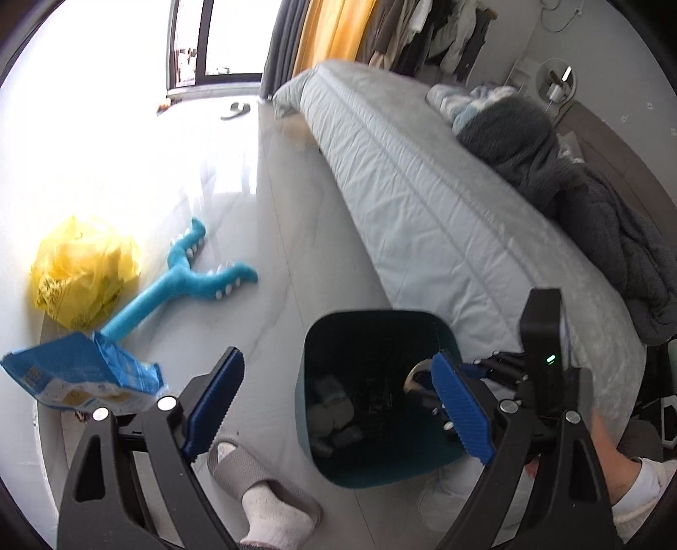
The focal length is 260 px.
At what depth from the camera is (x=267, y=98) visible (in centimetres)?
139.4

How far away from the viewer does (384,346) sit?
1.420 feet

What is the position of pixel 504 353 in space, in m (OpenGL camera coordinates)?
(0.177, -0.077, -0.227)

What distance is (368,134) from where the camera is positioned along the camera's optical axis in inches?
19.90

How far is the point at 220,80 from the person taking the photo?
139.6cm

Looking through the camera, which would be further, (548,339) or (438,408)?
(438,408)

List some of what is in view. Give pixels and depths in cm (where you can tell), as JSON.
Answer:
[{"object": "tube", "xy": [416, 372]}, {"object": "dark teal trash bin", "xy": [322, 338], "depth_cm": 34.2}]

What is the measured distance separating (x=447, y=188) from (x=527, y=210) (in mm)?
138

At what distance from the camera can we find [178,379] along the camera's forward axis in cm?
45.7

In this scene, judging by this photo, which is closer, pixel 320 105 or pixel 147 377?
pixel 147 377

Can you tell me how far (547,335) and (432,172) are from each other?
1.075 ft

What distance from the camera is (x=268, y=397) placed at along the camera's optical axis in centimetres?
49.3

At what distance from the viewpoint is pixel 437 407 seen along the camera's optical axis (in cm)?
19.5

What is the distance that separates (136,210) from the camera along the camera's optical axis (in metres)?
0.673

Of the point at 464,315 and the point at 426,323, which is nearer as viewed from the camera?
the point at 464,315

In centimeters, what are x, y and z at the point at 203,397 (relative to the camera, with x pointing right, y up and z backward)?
(-4.4, -3.9, -7.2)

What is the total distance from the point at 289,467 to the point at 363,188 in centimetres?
59.2

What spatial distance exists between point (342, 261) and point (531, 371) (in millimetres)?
646
